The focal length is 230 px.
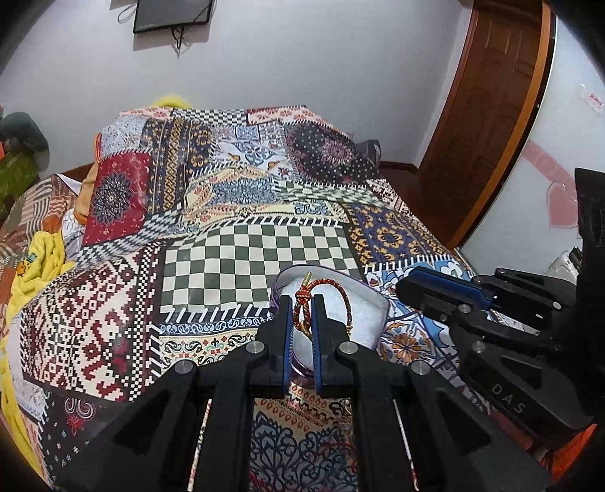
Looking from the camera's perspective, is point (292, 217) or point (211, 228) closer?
point (211, 228)

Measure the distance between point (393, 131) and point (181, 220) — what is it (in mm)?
1860

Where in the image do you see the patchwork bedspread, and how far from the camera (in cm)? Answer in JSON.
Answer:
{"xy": [257, 242], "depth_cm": 23.8}

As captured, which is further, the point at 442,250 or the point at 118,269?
the point at 442,250

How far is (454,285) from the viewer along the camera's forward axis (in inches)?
4.62

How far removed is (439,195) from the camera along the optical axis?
1.747m

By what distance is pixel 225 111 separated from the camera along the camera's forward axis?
637 millimetres

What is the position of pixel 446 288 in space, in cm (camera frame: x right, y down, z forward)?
(8.2, 2.6, 11.3)

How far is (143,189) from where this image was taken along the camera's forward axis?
0.382 meters

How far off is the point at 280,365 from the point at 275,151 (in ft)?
1.856

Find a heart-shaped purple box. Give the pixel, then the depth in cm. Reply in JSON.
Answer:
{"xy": [378, 302], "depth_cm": 19.2}

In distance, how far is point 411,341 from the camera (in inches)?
7.69

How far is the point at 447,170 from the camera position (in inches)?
64.06

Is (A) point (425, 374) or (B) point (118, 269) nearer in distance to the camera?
(A) point (425, 374)

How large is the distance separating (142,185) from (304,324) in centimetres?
44.9

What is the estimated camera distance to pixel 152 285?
0.185 meters

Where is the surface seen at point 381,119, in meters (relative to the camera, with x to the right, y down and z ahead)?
(0.603, -0.958, 1.539)

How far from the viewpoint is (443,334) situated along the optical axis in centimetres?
19.6

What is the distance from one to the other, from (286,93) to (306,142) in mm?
850

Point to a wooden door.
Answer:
(491, 113)
